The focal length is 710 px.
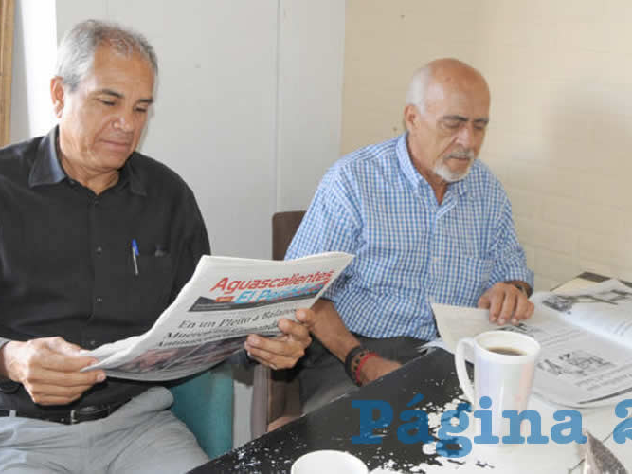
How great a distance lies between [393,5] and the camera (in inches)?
102

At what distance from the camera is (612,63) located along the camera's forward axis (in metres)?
2.12

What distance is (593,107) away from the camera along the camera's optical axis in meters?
2.18

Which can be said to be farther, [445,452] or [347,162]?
[347,162]

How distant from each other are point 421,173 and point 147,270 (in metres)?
0.87

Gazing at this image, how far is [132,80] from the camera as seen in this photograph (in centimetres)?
157

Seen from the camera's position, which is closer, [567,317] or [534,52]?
[567,317]

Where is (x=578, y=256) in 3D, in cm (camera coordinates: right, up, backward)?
(84, -6, -229)

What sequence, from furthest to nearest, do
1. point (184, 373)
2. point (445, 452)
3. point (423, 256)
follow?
point (423, 256) > point (184, 373) > point (445, 452)

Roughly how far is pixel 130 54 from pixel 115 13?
491 mm

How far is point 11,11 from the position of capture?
1.97m

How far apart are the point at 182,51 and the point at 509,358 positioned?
4.92 ft

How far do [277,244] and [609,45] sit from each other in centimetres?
118

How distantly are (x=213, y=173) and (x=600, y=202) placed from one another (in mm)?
1240

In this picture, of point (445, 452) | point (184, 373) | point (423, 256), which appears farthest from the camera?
point (423, 256)

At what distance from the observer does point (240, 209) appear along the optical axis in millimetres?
2488

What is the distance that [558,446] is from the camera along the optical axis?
3.78 feet

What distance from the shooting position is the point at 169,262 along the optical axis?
5.55ft

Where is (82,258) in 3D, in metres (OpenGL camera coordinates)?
(-0.52, -0.05, -1.58)

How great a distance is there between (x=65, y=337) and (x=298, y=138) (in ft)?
4.30

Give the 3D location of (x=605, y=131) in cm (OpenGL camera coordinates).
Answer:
(89, 32, -217)

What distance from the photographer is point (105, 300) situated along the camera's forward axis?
159cm
